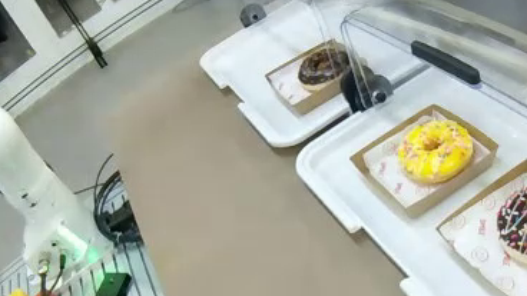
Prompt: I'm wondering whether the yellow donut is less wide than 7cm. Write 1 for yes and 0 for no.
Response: 0

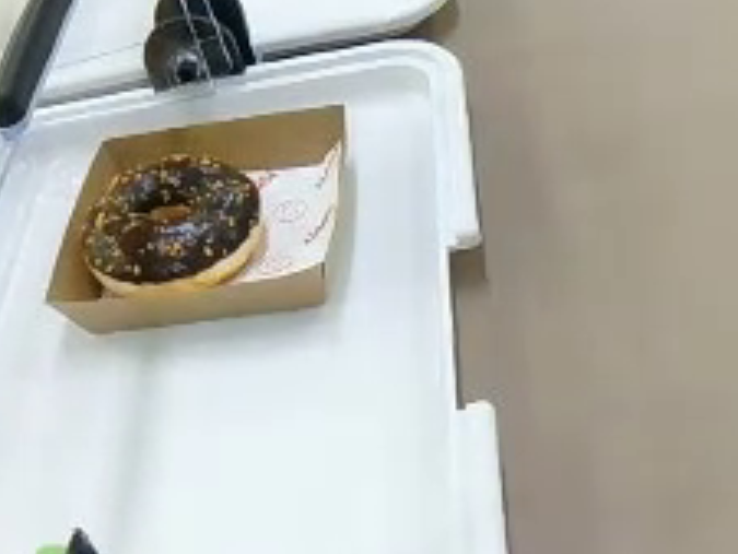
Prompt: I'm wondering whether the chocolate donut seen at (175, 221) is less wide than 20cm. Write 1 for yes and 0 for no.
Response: 1

